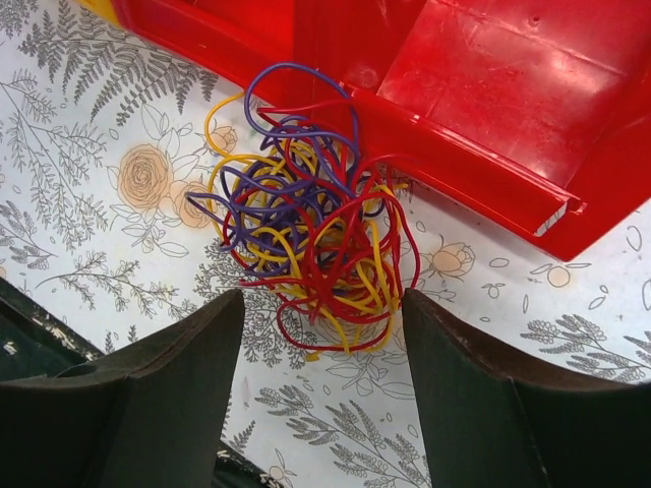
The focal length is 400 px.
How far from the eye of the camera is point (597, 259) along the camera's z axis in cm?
17.4

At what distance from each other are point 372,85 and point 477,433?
6.32 inches

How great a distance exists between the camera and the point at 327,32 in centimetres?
13.9

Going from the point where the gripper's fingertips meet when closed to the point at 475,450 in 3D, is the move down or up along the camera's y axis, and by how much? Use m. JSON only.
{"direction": "down", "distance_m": 0.021}

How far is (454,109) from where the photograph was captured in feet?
0.615

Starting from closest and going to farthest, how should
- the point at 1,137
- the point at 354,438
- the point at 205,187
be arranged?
the point at 354,438 < the point at 205,187 < the point at 1,137

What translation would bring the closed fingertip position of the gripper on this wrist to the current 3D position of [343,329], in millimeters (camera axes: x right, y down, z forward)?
(10, 23, 57)

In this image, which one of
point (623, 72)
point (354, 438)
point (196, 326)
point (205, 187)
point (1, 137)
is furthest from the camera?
point (1, 137)

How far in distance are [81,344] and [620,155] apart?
31.1 centimetres

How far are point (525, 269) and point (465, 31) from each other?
0.115m

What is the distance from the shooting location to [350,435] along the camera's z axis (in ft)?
0.682

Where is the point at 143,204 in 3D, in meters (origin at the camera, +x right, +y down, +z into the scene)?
(-0.111, -0.027, 0.242)

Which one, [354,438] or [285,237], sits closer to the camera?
[285,237]

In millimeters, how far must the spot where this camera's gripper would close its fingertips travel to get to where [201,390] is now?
59

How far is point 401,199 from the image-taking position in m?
0.198

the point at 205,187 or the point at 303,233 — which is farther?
the point at 205,187

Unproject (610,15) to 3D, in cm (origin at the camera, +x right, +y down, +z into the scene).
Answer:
(12.2, -9.9, 16.9)

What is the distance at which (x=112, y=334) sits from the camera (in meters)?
0.251

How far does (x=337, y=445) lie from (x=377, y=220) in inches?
4.75

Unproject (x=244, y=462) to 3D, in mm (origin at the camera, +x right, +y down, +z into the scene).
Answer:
(-50, 131, 243)

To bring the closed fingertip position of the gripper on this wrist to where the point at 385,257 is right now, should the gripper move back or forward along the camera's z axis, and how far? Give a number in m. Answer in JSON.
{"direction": "forward", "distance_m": 0.042}

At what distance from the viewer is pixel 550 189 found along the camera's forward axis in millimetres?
139

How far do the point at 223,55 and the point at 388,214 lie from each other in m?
0.107

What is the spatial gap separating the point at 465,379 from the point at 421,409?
45mm

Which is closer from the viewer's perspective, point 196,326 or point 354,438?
point 196,326

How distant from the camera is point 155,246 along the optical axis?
0.240 m

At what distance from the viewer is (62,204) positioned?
26.1 centimetres
